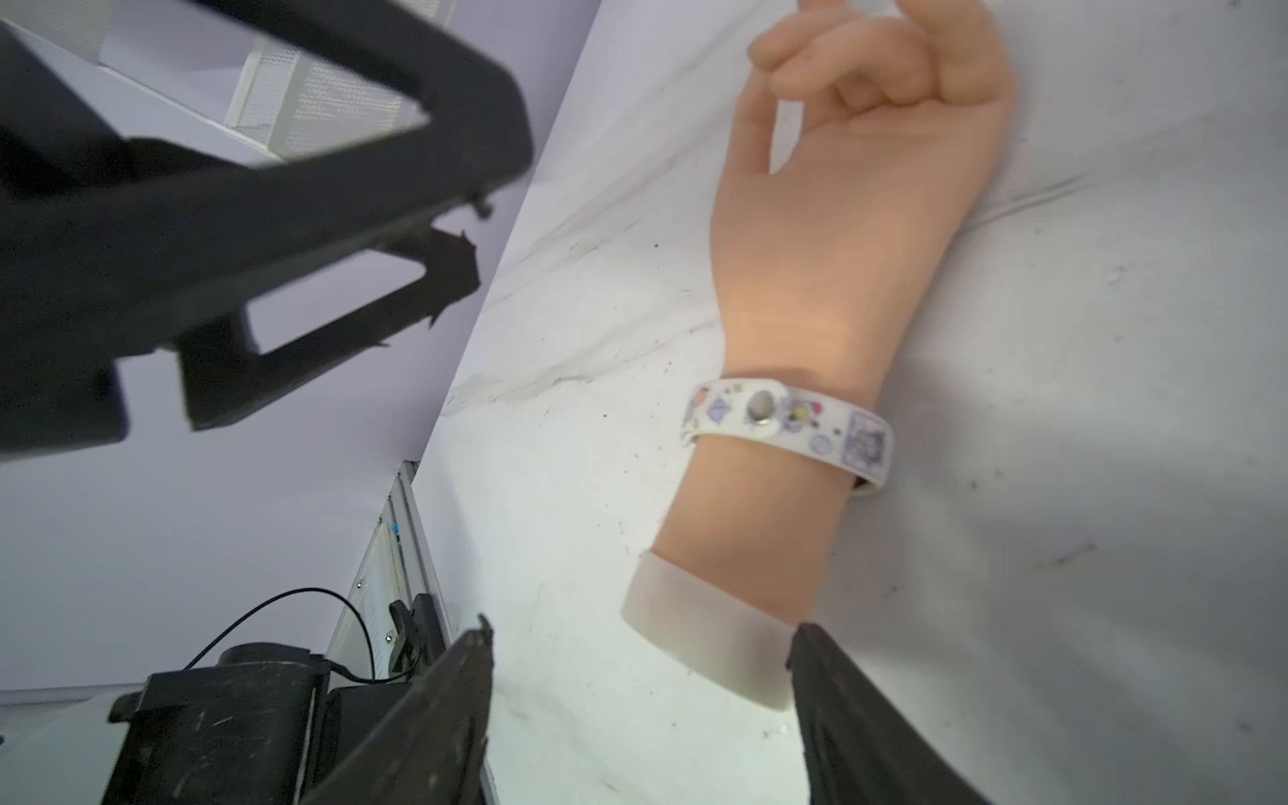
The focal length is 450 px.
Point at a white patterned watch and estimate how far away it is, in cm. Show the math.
Location: (767, 412)
Endpoints: (690, 400), (890, 459)
Span in pixels = √((890 - 690)² + (459 - 400)²) = 209 px
Physical span ≈ 5.5 cm
Depth = focal length × physical span / span in pixels = 450 × 5.5 / 209 = 11.8 cm
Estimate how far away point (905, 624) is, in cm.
12.7
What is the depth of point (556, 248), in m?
0.380
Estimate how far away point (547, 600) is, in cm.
25.6
